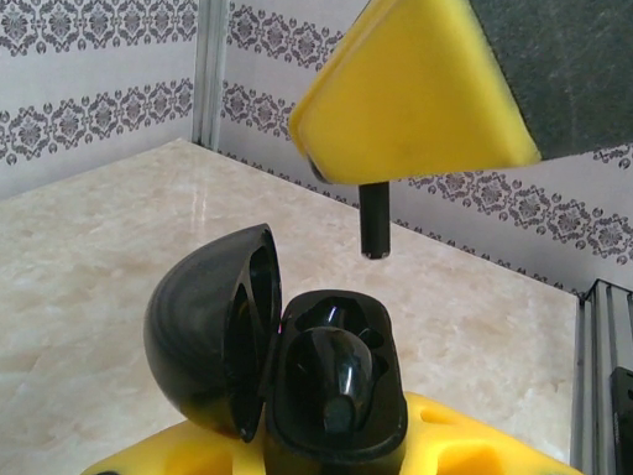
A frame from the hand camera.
depth to the black charging case seen at x=330, y=439: 62 mm
depth to the point at x=607, y=447: 445 mm
closer: the point at x=267, y=48 or the black earbud seen at x=373, y=223: the black earbud seen at x=373, y=223
direct distance the point at x=182, y=1–the point at x=89, y=424: 668 mm
